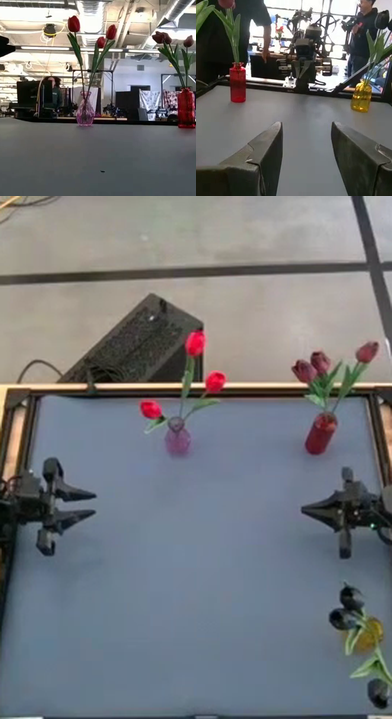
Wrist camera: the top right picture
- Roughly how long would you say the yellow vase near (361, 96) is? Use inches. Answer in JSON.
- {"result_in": 4.6}
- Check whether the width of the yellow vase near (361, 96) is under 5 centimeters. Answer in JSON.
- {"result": false}
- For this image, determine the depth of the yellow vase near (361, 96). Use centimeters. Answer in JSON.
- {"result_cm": 61.7}
